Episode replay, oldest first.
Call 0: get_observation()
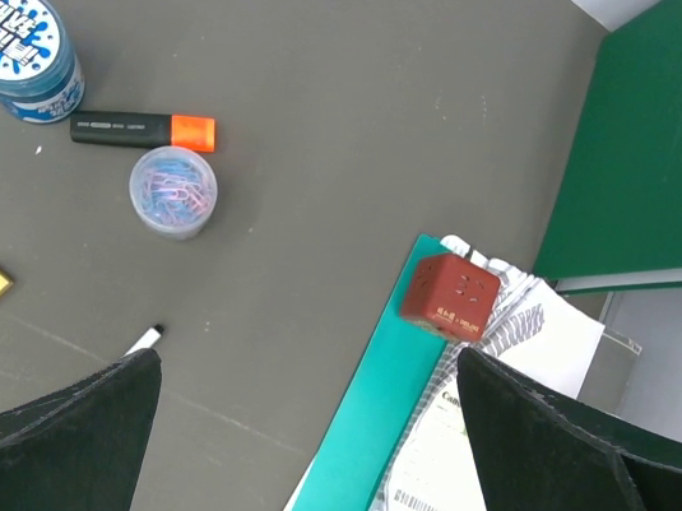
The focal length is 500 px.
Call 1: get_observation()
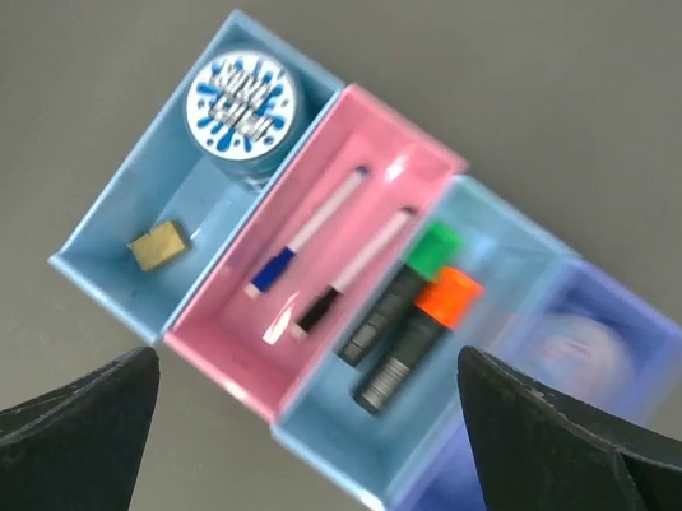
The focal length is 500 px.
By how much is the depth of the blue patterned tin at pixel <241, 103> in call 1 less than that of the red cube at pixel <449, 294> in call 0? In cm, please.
12.7 cm
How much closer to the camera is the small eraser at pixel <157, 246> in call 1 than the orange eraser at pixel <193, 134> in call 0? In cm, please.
6.1 cm
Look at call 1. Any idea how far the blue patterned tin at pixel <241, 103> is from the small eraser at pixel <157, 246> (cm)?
11.3 cm
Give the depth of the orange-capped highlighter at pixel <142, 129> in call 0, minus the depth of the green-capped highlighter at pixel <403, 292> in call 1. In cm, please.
6.2 cm
